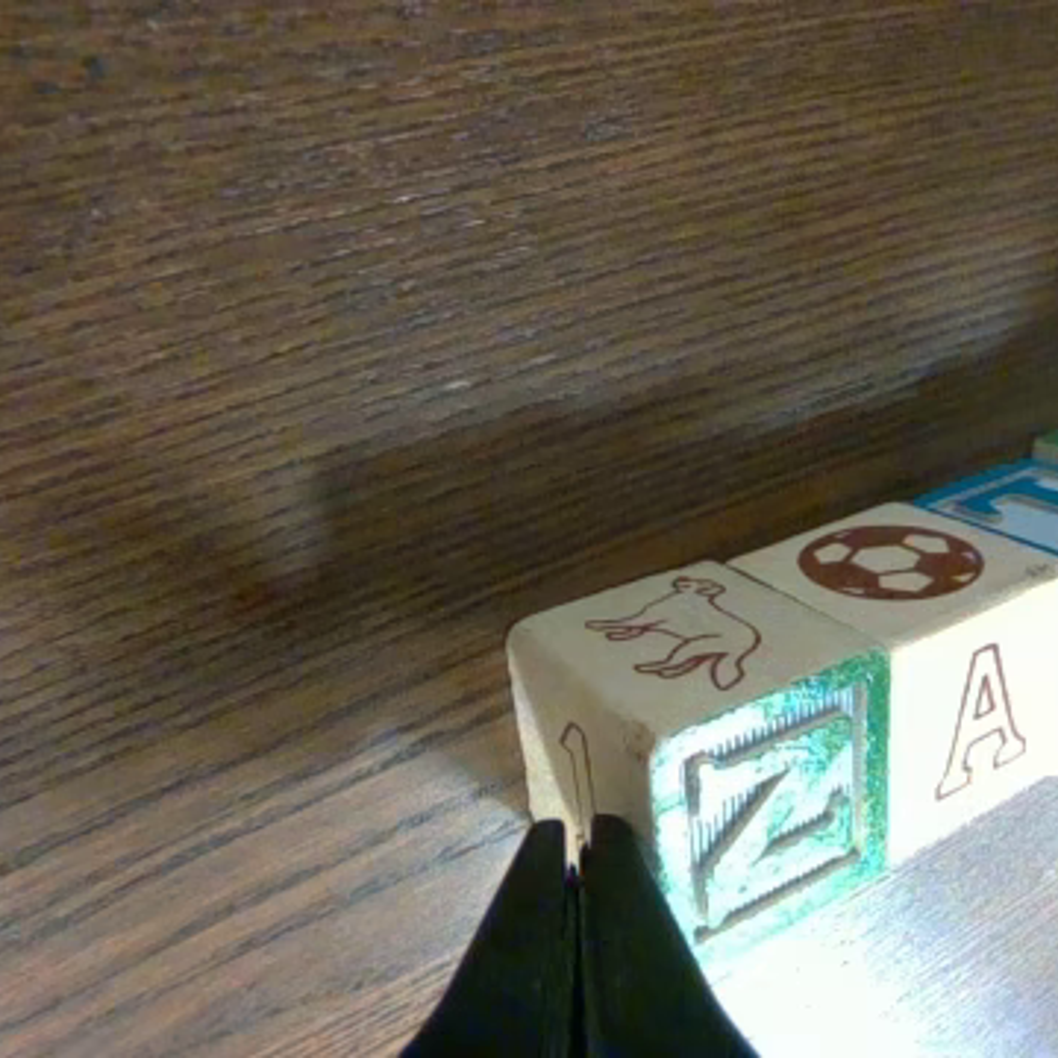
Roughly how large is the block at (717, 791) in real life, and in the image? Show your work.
True size ≈ 4.2 cm
Edges: (681, 571), (744, 947)
Size in pixels = √((744 - 681)² + (947 - 571)²) = 381 px
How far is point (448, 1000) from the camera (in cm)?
6.2
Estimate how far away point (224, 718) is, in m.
0.097
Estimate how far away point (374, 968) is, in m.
0.114
